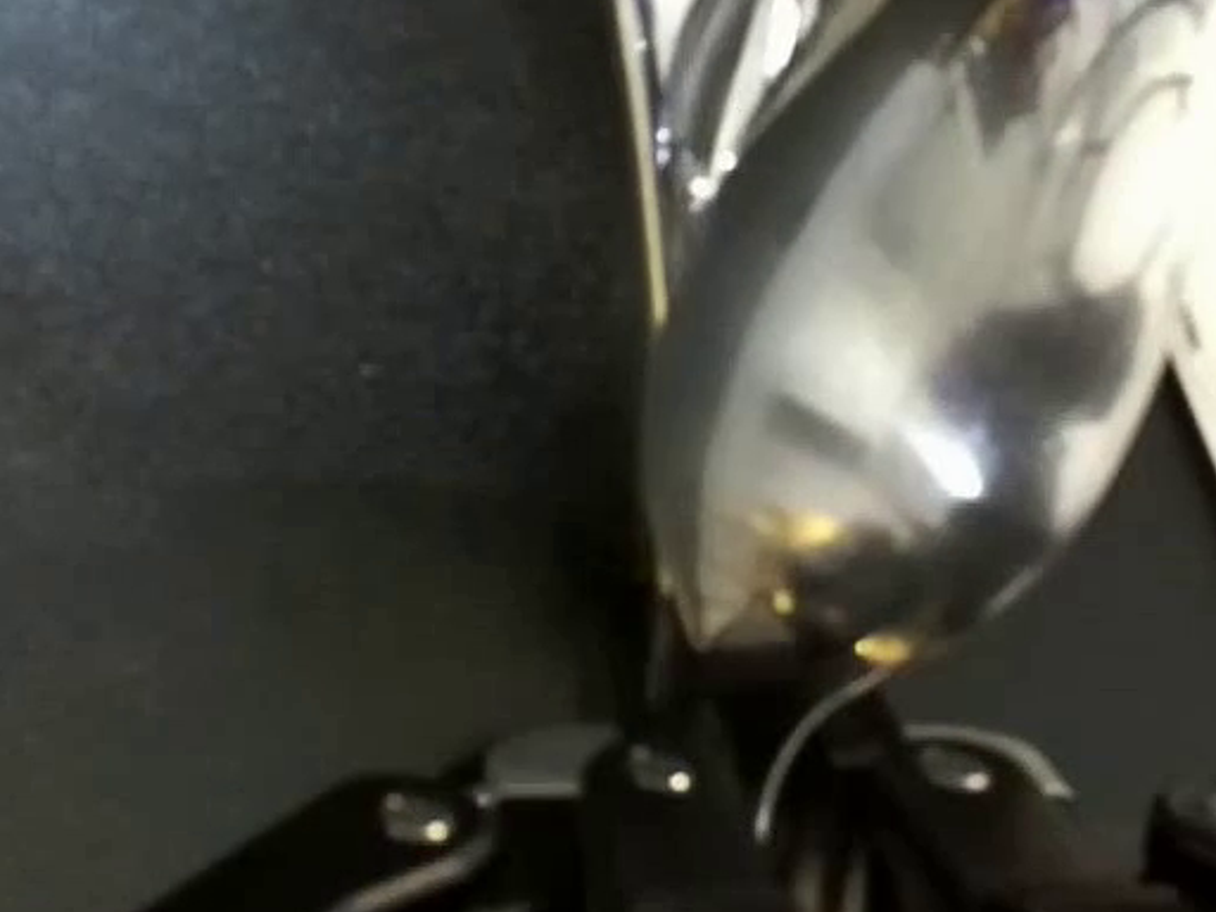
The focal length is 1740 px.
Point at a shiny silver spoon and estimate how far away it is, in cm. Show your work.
Pixel: (908, 352)
Opposite edges: (733, 169), (1166, 340)
Size in pixels = √((1166 - 733)² + (340 - 169)²) = 466 px
Physical size ≈ 3.9 cm
Depth = focal length · physical size / size in pixels = 1740 · 3.9 / 466 = 14.6 cm
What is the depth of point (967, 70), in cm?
14.0
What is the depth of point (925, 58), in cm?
14.1
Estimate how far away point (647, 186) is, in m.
0.17
